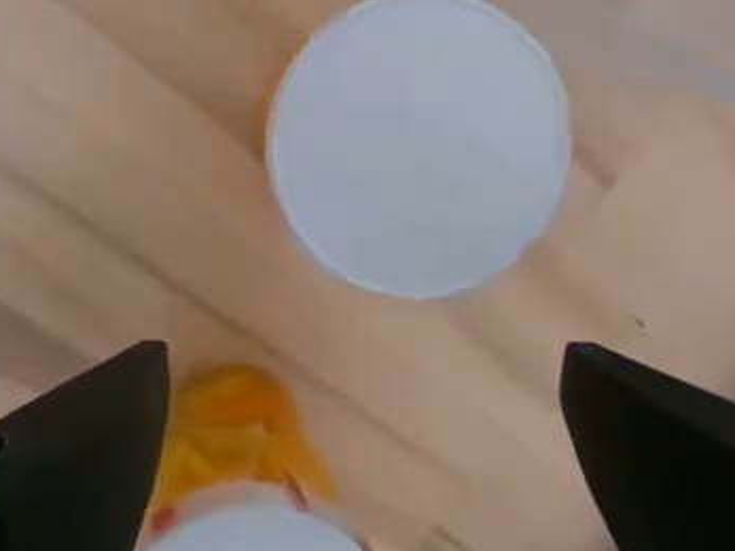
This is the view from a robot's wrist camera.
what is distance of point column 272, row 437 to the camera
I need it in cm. 15.3 centimeters
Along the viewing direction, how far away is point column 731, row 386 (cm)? 22.5 centimeters
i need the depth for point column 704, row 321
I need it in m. 0.216 meters
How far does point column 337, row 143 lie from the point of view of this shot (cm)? 10.8 centimeters
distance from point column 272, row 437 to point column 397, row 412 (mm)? 54 millimeters
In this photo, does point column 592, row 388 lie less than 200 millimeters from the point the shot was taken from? Yes
